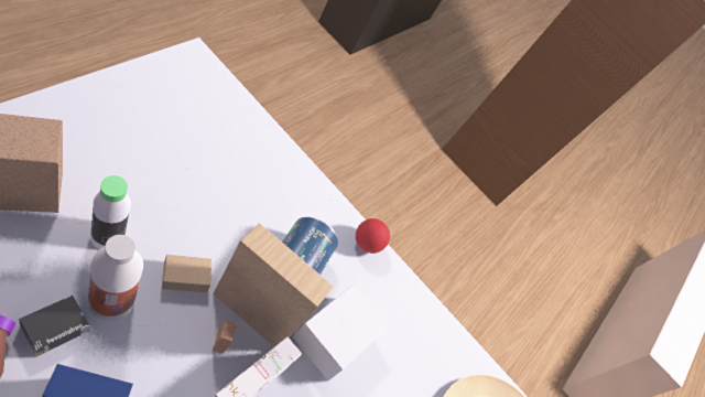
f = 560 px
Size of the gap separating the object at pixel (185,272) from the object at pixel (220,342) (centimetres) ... 5.9 cm
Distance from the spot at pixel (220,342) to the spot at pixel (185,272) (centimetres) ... 10.9 cm
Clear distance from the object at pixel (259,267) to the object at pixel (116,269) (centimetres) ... 10.1 cm
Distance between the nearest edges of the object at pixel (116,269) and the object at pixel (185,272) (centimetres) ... 3.5 cm
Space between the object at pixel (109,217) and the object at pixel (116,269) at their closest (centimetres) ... 4.3 cm
